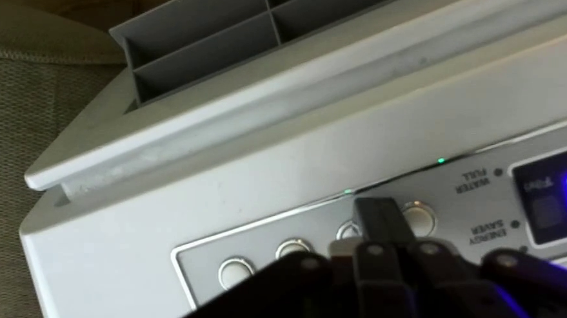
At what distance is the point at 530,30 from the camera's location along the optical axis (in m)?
0.164

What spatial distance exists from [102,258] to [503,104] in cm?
17.3

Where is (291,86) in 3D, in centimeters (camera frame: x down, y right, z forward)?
(-2.8, 0.3, 18.1)

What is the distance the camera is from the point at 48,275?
0.708 feet

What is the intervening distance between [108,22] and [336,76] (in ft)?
2.078

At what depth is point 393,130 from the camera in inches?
6.80

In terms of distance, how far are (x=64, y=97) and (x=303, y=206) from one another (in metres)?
0.244

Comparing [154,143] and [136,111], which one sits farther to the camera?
[136,111]

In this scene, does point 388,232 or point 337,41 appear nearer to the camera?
point 388,232

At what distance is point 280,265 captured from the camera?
11.9 centimetres

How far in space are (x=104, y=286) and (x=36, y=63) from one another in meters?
0.203

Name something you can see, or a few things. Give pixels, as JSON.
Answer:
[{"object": "end button", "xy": [235, 273]}]

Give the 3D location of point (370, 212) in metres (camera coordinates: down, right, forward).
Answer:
(0.018, 0.029, 0.154)

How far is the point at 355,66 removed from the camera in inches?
6.96

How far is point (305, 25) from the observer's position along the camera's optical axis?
0.233 metres

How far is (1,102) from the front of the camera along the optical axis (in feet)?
1.096

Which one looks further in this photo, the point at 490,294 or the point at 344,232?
the point at 344,232

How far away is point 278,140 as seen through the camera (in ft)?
0.603
